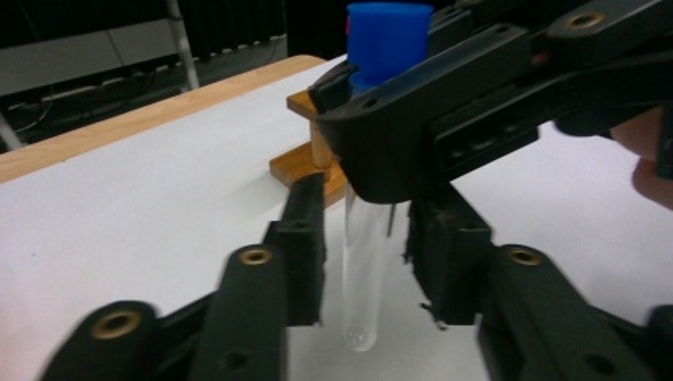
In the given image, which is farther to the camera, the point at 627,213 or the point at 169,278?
the point at 627,213

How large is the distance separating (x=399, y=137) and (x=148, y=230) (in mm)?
243

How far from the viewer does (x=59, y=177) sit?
0.301m

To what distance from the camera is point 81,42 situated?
4.442 ft

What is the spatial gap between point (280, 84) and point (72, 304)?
338 millimetres

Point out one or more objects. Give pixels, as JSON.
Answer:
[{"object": "blue-capped test tube", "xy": [365, 238]}]

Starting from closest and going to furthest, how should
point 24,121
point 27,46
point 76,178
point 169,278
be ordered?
point 169,278, point 76,178, point 27,46, point 24,121

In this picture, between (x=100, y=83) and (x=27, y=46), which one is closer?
(x=27, y=46)

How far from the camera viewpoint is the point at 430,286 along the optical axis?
86mm

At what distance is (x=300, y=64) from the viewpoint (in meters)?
0.570

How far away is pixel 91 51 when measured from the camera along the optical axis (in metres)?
1.390

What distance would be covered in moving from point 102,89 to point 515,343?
223.8 centimetres

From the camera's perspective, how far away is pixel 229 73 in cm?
205.0

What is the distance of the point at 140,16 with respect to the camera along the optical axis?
1.690 m

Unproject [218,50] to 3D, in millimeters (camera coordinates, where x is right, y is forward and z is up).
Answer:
(-764, 2213, 911)

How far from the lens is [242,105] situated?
16.14 inches

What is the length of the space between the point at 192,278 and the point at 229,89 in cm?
33.9

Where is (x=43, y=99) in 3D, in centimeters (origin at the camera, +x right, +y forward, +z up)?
(-144.6, 168.7, 45.4)
